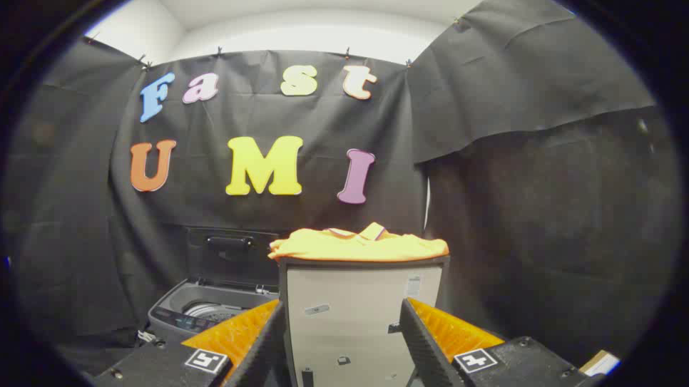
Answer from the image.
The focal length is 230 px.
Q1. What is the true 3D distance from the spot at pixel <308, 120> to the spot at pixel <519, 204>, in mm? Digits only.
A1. 1022

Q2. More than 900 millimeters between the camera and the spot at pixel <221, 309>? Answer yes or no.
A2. no

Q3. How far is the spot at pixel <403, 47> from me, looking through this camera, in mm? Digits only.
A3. 1190

